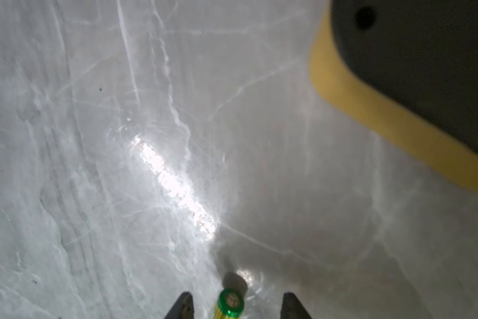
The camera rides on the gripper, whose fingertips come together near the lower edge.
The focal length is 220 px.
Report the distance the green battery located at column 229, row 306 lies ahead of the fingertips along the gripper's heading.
around 0.4 inches

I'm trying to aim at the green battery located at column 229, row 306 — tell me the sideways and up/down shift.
0.2 inches to the left / 0.5 inches down

